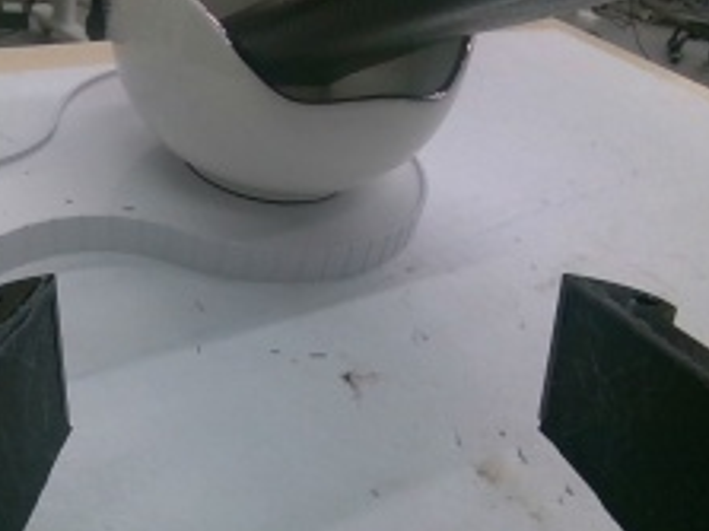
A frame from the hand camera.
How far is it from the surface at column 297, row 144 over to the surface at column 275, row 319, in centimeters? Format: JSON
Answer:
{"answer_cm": 6.1}
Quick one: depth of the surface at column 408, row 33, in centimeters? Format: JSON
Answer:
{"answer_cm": 19.5}
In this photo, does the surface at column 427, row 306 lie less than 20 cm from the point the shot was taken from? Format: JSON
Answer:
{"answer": false}
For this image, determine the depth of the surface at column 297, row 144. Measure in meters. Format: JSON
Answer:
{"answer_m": 0.239}
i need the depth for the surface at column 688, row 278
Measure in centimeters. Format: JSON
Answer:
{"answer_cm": 35.4}
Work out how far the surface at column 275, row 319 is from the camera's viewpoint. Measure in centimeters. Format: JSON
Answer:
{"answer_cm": 24.4}
